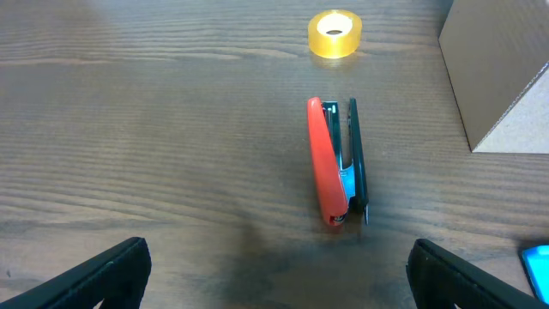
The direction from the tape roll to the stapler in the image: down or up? Down.
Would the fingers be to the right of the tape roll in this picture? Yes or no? No.
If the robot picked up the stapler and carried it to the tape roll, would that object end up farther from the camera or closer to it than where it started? Farther.
